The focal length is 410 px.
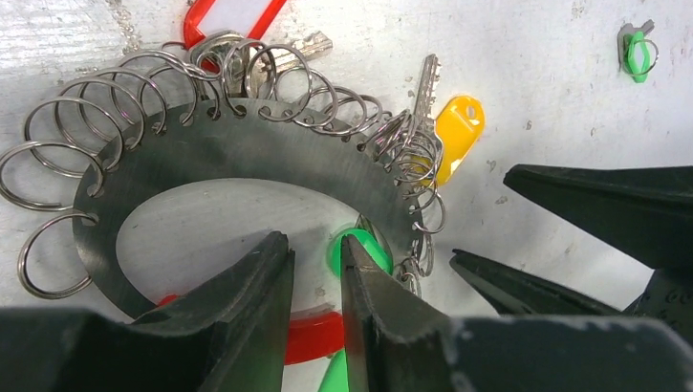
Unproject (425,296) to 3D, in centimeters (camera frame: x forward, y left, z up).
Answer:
(20.9, -3.9, -5.0)

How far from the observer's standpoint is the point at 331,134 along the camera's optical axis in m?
0.15

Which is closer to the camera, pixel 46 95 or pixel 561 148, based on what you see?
pixel 46 95

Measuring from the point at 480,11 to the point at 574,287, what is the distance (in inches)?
8.70

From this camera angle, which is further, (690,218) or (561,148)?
(561,148)

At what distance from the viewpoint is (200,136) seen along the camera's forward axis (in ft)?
0.41

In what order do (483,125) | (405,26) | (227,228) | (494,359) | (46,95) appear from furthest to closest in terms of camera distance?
(483,125) → (405,26) → (227,228) → (46,95) → (494,359)

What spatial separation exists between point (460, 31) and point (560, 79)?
0.09m

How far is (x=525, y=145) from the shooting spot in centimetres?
23.6

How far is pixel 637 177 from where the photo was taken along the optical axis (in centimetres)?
16.6

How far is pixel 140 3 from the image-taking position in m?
0.11

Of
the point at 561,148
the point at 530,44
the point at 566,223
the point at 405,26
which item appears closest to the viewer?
the point at 405,26

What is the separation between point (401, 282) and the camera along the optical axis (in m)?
0.19

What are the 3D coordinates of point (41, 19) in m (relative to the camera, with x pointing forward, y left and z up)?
(0.098, 0.076, 0.044)

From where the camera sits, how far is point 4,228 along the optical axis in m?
0.10

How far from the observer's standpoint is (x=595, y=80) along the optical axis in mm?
272

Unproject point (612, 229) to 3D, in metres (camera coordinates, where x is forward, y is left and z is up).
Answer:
(0.187, -0.117, -0.015)

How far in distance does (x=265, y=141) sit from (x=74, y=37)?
6.0 centimetres

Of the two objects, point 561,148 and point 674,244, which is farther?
point 561,148

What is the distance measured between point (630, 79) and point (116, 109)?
0.33 metres

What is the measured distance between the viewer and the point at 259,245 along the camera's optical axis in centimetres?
12.6

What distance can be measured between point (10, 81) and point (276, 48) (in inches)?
2.83

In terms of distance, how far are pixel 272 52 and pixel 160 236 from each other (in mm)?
69
